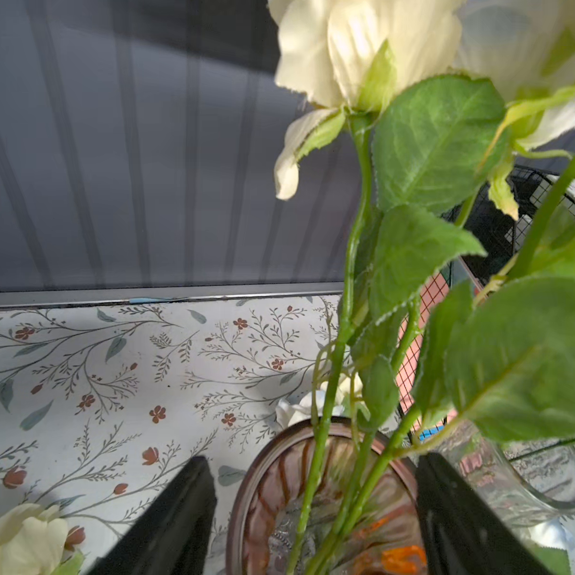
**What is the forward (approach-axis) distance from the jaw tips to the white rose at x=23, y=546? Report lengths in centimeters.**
Around 6.1 centimeters.

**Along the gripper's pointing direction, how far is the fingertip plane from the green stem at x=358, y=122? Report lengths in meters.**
Around 0.077 meters.

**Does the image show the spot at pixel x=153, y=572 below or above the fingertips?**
Below.

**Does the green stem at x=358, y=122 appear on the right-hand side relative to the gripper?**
Yes.

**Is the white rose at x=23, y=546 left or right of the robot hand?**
Left.

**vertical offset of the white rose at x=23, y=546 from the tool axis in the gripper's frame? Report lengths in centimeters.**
16.3 centimeters down.

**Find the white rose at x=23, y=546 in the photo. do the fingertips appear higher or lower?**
Higher.

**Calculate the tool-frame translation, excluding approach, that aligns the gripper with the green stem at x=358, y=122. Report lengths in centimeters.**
1.8 centimeters right / 8.5 centimeters up.

